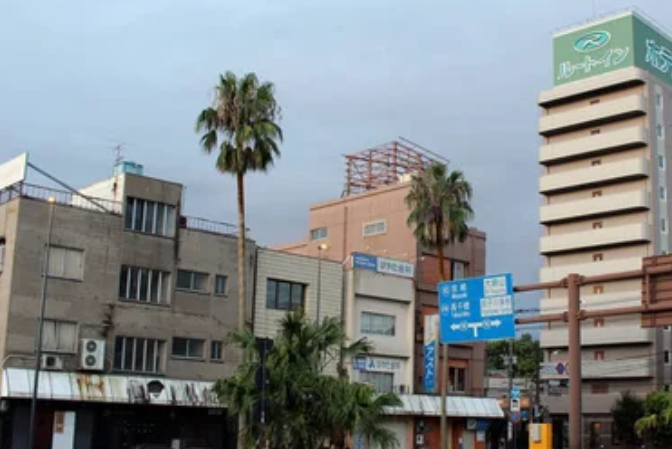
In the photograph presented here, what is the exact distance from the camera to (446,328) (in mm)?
37860

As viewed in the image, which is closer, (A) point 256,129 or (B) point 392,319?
(A) point 256,129

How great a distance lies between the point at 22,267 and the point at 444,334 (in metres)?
19.7

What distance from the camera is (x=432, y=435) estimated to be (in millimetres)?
56361

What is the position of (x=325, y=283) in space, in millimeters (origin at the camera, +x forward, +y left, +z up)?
(53893, 614, -3451)

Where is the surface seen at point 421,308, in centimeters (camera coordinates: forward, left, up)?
(5896, -550, -544)

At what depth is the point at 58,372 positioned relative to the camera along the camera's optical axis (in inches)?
1700

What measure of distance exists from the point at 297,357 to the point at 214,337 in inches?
903

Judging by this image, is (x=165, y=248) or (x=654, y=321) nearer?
(x=654, y=321)

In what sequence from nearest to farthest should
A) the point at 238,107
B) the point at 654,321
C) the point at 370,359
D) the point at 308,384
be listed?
the point at 308,384 < the point at 654,321 < the point at 238,107 < the point at 370,359

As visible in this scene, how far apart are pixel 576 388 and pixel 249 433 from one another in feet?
45.3

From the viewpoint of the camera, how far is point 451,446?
56833mm

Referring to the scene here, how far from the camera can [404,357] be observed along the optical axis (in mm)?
57030

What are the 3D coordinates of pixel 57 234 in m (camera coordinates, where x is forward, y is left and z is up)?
(44.53, 13.09, -0.49)

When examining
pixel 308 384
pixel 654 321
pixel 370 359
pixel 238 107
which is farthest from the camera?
pixel 370 359

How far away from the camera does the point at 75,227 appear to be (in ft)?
148

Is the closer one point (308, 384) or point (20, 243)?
point (308, 384)

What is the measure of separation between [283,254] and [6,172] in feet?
49.2

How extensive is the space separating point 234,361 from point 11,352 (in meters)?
11.6

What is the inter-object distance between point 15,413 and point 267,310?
14272 mm

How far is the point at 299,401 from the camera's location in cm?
2592

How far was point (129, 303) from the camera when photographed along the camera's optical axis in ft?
151

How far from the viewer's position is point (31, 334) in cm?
4309
